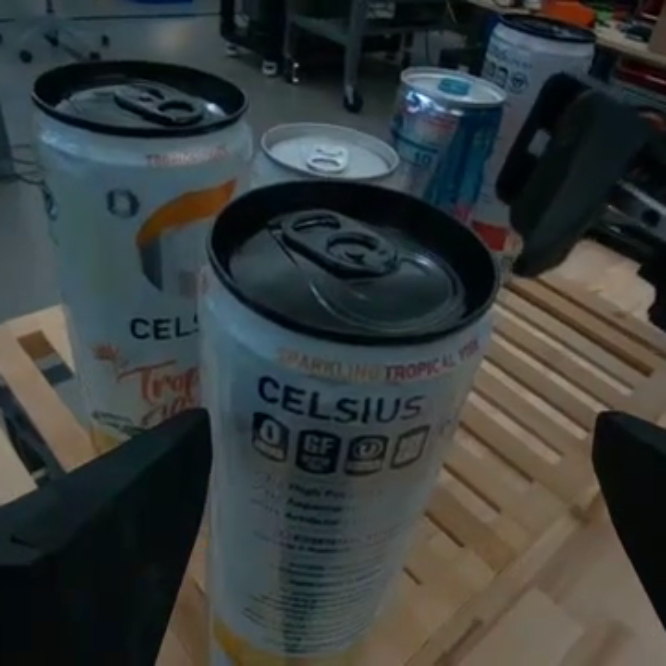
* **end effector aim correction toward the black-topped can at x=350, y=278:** left: 1.2 centimeters / up: 2.9 centimeters
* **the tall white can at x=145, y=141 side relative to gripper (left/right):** left
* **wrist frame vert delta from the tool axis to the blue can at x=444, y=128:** up: 5.2 centimeters
